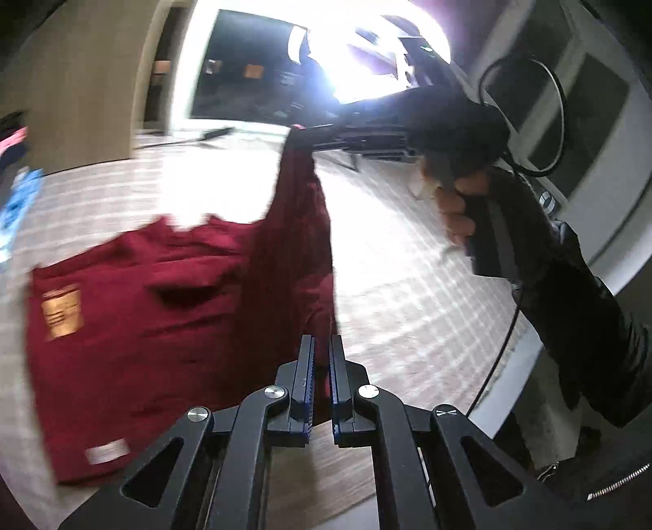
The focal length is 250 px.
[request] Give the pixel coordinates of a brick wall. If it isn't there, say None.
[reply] None
[request] Locate the dark red garment with one point. If it isn't there, say None.
[reply] 135,326
